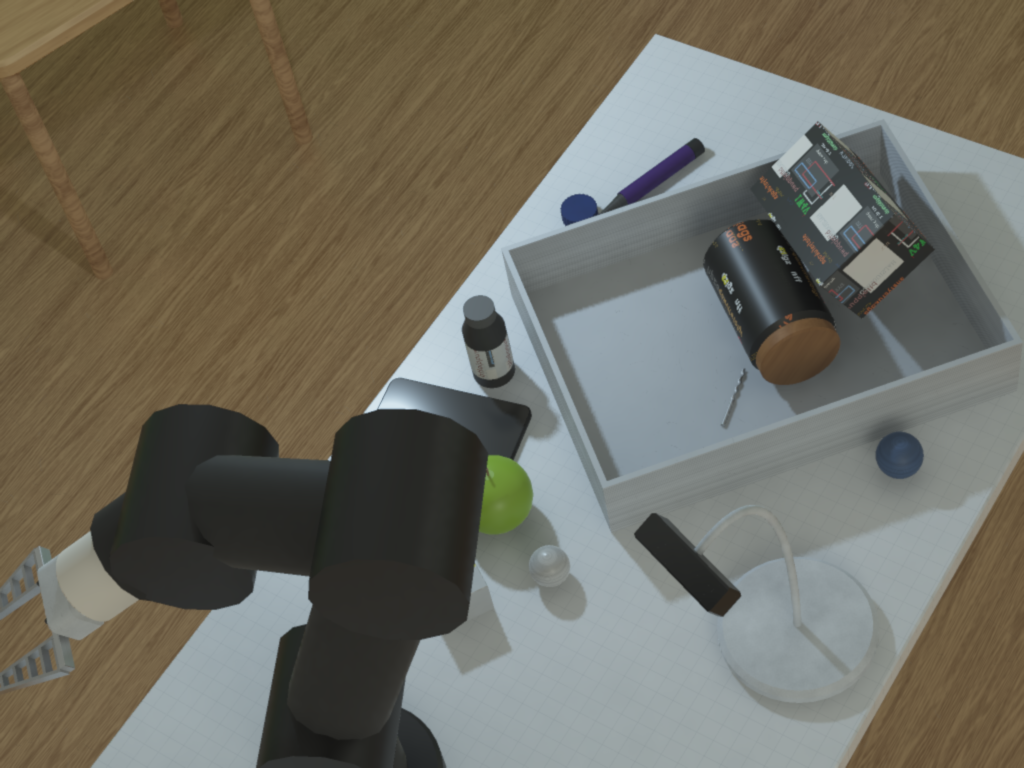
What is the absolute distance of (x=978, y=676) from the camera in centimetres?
240.2

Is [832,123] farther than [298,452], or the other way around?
[298,452]

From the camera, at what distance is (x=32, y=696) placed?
256.8 centimetres

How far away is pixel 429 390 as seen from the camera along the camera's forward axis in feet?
6.245

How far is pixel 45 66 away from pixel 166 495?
202.5 cm

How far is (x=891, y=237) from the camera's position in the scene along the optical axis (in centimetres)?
177.2

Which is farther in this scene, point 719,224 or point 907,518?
point 719,224

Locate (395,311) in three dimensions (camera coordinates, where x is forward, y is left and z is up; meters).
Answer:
(2.864, 0.170, 0.106)

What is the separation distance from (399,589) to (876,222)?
705mm

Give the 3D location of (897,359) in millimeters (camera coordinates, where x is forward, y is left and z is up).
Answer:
(1856, -364, 23)

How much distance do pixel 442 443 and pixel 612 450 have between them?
570 mm

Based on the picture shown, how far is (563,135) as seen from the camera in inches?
118.97

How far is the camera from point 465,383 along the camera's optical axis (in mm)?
1913

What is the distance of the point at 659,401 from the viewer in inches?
73.44

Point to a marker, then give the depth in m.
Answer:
[657,175], 2.014 m

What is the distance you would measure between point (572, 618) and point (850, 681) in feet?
0.824

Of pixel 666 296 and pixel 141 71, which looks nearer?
pixel 666 296

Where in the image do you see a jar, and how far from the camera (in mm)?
(771,302), 1809 mm

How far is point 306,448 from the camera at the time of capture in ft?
8.994
